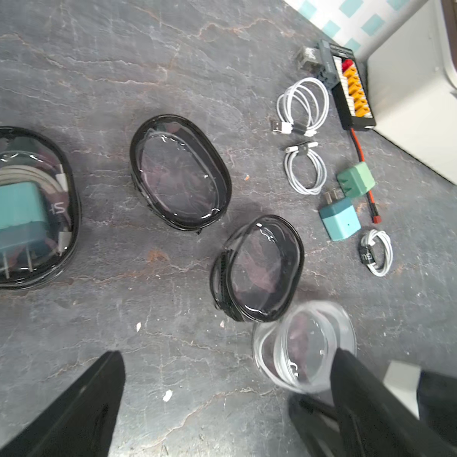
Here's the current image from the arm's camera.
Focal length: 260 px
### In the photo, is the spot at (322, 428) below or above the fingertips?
below

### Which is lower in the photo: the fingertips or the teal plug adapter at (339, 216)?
the fingertips

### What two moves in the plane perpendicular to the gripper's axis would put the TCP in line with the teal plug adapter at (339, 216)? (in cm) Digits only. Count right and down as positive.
(14.8, 5.5)

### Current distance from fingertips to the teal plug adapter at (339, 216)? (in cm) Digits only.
28.3

